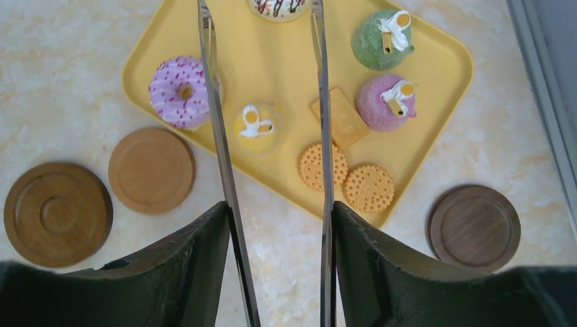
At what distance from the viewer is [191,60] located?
0.274 m

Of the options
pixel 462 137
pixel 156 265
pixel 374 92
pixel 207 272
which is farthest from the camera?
pixel 462 137

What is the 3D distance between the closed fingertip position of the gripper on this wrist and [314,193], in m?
0.152

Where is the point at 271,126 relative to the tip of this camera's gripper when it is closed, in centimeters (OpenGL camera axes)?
(-1.1, 5.6, -12.0)

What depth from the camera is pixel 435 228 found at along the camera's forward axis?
290mm

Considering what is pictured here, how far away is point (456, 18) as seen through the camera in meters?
0.299

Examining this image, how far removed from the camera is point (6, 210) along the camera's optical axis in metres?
0.303

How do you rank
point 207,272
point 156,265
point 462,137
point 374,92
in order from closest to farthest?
1. point 156,265
2. point 207,272
3. point 374,92
4. point 462,137

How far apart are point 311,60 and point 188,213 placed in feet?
0.663

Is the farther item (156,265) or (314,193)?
(314,193)

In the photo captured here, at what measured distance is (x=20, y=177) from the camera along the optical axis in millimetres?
303

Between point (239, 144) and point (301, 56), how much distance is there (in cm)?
11.1

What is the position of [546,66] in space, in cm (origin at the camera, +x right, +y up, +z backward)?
(26.2, 10.1, -29.6)

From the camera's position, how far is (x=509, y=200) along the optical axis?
0.965 feet

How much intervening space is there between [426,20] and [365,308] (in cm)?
30.9

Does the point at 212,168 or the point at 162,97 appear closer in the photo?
the point at 162,97

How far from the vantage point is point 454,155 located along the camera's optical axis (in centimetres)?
29.7

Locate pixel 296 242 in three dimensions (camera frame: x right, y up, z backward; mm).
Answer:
(8, -79, -302)

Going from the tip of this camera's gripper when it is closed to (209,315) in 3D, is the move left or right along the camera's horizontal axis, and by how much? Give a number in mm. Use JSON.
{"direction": "left", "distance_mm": 26}

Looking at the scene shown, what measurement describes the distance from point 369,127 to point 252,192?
0.443 feet

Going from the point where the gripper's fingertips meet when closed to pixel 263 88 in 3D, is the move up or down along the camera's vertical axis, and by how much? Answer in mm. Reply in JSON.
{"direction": "up", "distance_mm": 99}

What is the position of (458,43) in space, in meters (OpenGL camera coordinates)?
(0.166, 0.119, -0.286)

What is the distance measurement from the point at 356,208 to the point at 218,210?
19.0cm

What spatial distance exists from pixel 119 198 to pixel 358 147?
25.2 centimetres

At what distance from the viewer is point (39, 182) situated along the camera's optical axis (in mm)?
303

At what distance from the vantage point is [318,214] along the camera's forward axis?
0.297 m
